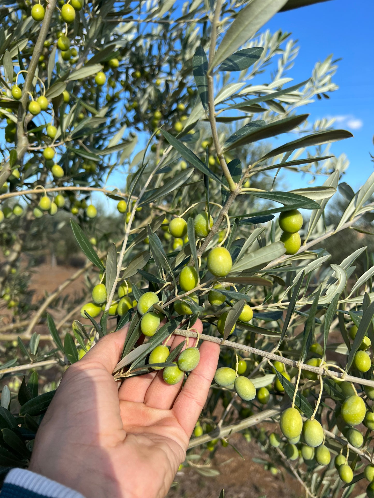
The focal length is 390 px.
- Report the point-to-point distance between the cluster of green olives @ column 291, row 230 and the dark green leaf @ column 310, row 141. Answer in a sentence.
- It's about 76 mm.
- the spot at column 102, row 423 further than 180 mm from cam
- Yes.
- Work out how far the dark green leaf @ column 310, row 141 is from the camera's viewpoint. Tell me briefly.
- About 266 mm from the camera.
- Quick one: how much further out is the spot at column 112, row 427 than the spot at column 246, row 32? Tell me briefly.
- Estimated 149 mm.
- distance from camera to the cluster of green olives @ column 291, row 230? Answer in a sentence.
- I'd estimate 313 mm.
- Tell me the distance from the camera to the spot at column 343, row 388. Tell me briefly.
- Roughly 366 mm.
